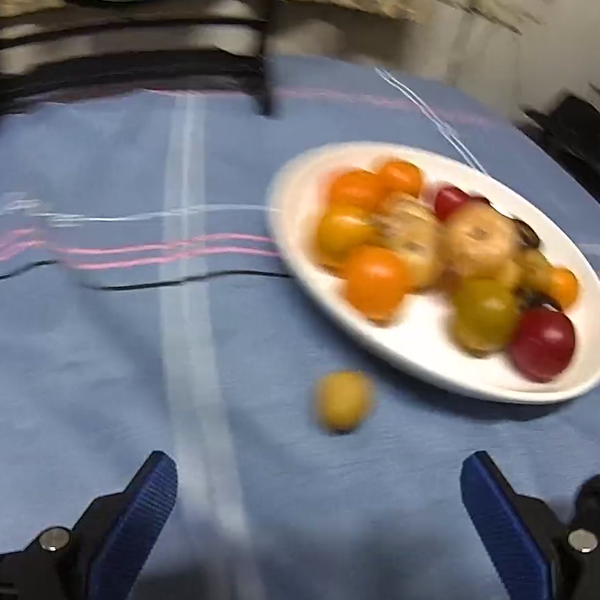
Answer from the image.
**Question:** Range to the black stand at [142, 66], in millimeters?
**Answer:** 381mm.

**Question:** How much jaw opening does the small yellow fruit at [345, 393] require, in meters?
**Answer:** 0.026m.

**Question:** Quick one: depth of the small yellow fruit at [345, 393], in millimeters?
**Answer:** 182mm.

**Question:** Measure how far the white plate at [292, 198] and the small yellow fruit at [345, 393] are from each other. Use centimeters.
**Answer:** 13.9cm.

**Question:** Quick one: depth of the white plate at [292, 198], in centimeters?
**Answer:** 25.6cm.

